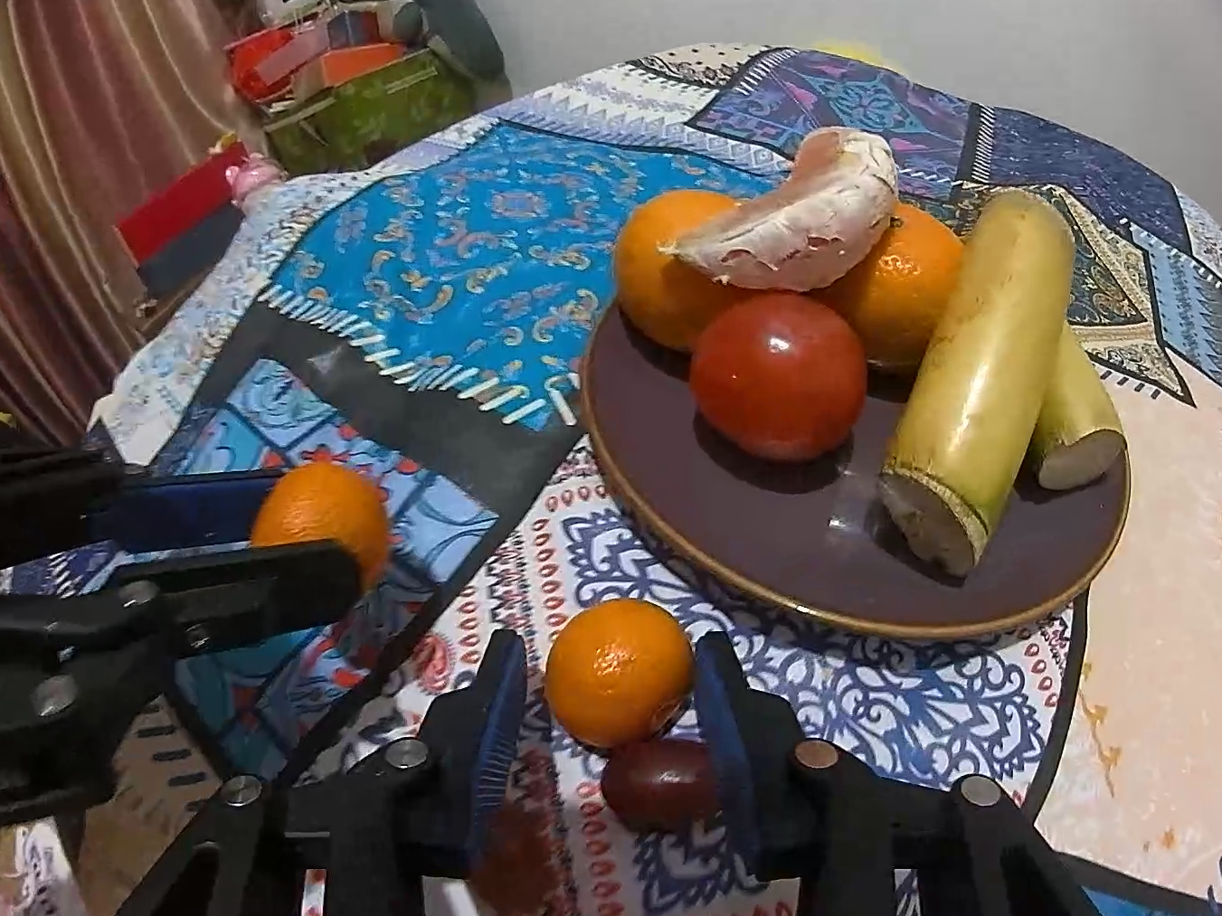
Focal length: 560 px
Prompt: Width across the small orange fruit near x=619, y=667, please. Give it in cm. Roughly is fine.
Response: approx. 3 cm

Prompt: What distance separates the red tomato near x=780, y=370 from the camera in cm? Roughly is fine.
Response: approx. 13 cm

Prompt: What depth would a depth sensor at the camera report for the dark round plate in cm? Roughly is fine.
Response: approx. 14 cm

